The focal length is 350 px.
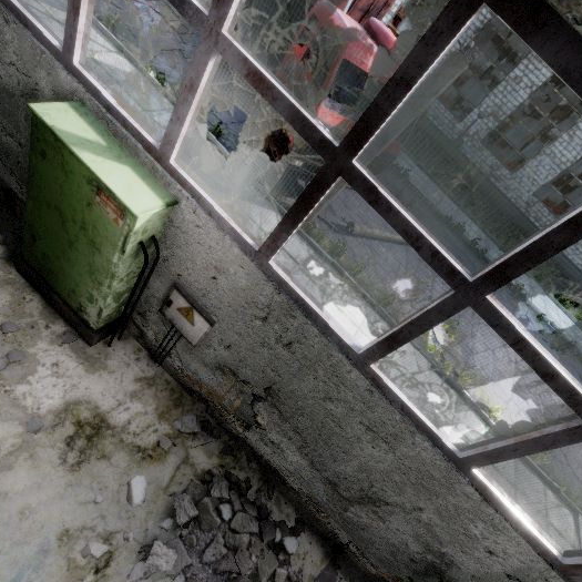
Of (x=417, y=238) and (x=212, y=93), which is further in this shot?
(x=212, y=93)

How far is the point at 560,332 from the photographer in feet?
48.9

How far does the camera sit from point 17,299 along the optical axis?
4475mm

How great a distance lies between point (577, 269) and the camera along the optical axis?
19.4 meters

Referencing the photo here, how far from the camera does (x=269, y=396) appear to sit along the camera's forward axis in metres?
4.09

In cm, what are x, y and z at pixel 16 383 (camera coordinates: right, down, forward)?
(-308, 103, 401)

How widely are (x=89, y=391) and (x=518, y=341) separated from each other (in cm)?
455

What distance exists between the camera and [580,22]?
163 centimetres

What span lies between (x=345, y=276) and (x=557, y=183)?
33.7 metres

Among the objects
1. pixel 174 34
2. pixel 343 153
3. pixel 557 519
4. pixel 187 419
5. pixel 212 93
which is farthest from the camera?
pixel 174 34

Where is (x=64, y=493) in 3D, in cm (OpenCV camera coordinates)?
(-235, 210, 372)

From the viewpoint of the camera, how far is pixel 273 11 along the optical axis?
40.9 ft

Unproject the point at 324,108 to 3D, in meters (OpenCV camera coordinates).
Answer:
(0.69, -3.79, 7.31)

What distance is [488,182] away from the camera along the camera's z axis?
18.8 metres

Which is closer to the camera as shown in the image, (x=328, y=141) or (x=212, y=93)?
(x=328, y=141)

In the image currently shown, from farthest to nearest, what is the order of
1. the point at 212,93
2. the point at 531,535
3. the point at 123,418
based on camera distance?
1. the point at 212,93
2. the point at 123,418
3. the point at 531,535

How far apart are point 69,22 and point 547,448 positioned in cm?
532

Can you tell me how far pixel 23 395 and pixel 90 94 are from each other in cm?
326

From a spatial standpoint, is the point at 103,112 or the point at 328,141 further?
the point at 103,112

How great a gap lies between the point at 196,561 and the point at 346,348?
3027 millimetres

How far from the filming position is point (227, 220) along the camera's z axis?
3273mm

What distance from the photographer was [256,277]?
3.35 meters

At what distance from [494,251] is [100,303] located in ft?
58.7
